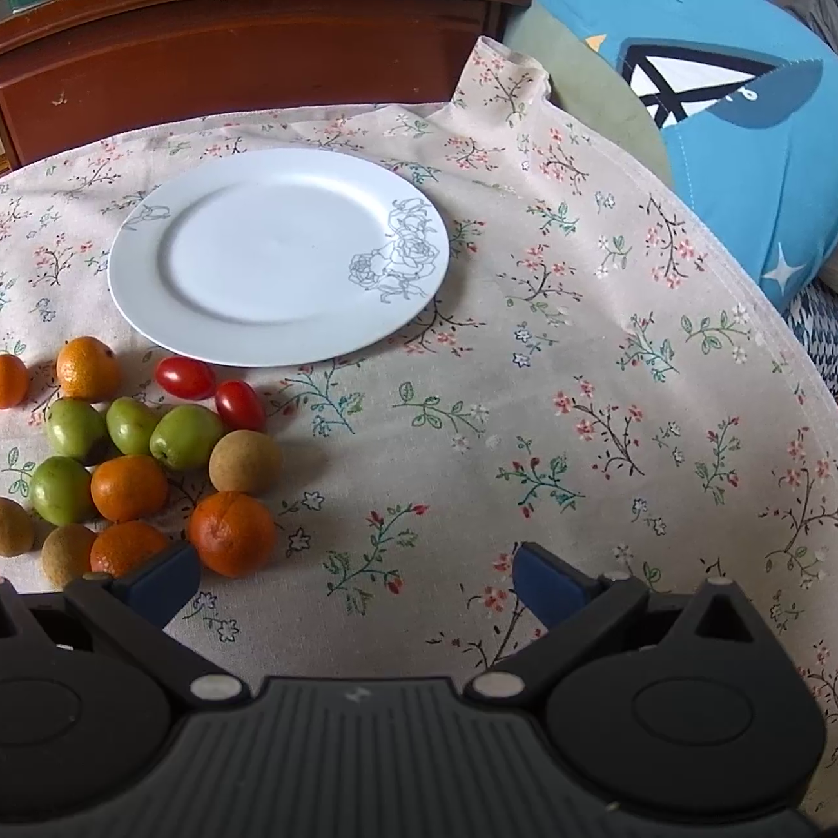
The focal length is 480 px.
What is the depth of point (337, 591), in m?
0.181
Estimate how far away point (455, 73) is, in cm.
33.6
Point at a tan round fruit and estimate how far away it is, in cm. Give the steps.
Position in the image: (246, 457)
Opposite edges: (210, 458), (281, 465)
Apparent size = √((281 − 210)² + (465 − 458)²) = 71 px
True size ≈ 2.9 cm
Distance from the camera = focal length × true size ÷ apparent size = 480 × 2.9 ÷ 71 = 19.6 cm
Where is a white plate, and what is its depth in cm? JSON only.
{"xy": [278, 257], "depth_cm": 26.6}
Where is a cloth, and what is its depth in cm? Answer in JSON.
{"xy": [597, 391], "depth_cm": 23.1}
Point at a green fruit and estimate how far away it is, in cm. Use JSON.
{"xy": [185, 434], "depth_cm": 18.7}
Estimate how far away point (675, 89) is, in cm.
16.7
